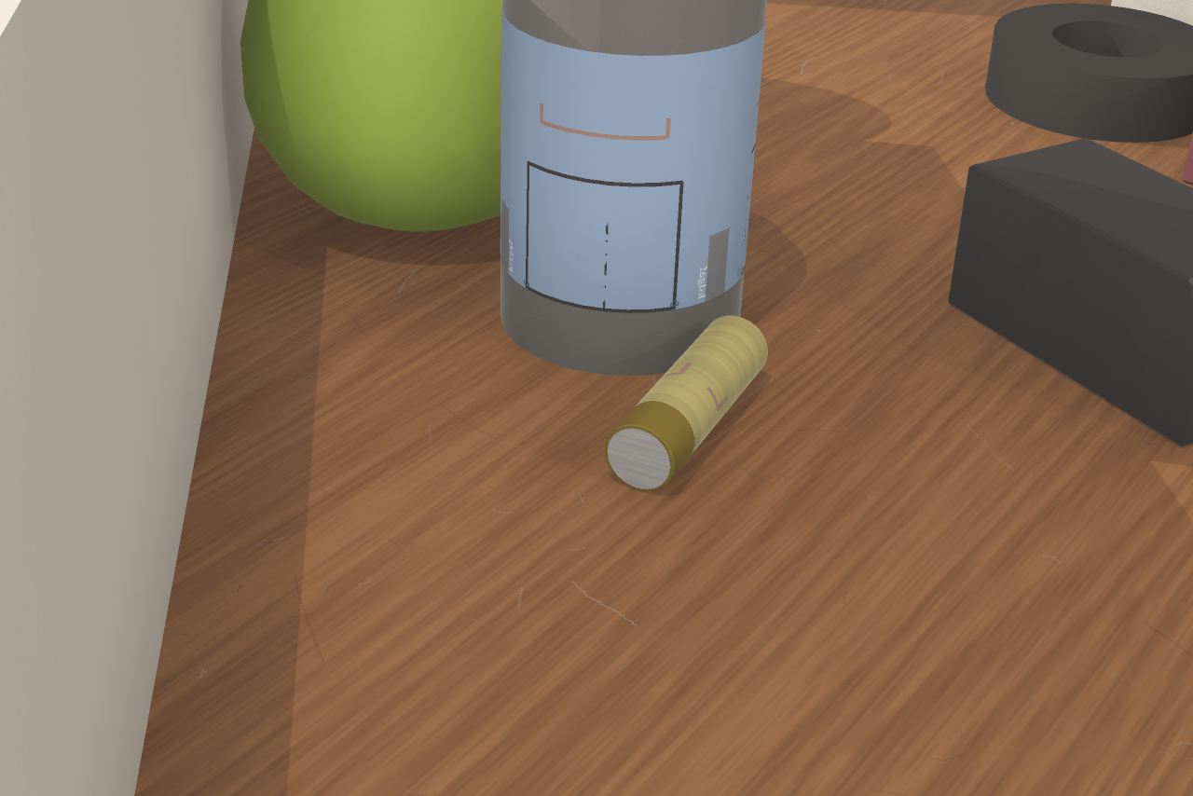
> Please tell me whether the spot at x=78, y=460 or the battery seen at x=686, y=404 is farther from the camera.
the battery seen at x=686, y=404
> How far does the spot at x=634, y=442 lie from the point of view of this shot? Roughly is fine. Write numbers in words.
thirteen inches
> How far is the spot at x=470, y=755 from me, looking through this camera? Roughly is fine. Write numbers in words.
ten inches
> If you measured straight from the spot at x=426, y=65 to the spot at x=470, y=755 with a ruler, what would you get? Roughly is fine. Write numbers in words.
seven inches
